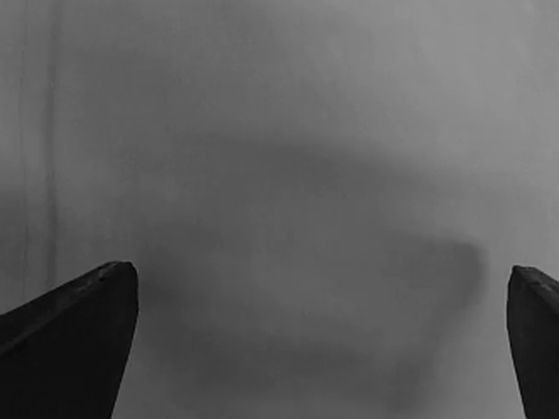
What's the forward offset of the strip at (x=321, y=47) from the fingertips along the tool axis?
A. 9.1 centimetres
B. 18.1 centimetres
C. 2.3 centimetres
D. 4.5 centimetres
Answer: D.
